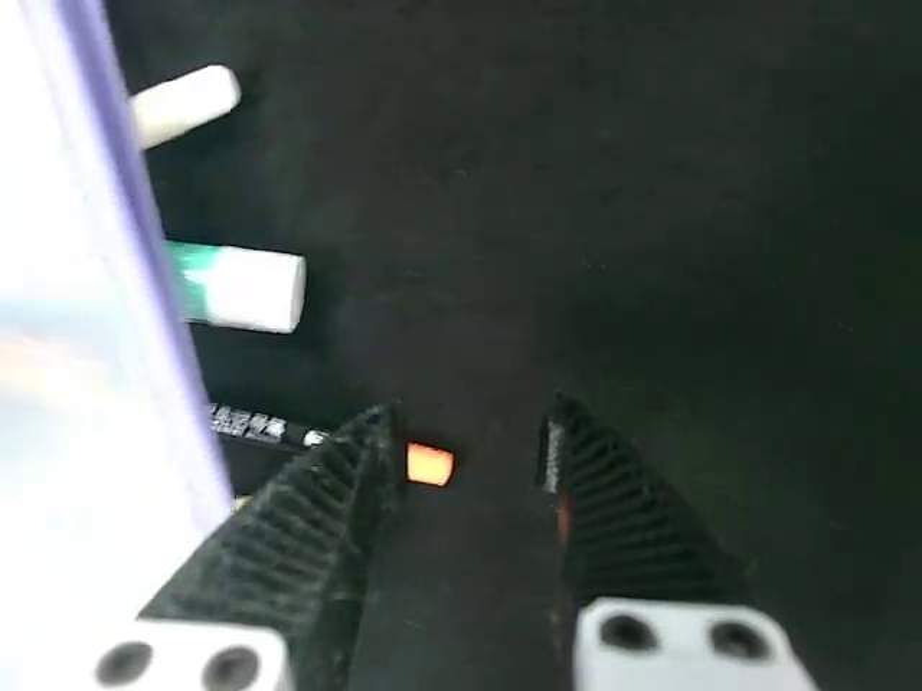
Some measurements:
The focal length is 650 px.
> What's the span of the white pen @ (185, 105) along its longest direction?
2.9 cm
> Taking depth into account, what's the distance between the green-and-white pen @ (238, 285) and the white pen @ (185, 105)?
4.9 cm
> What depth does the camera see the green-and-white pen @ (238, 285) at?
17.6 cm
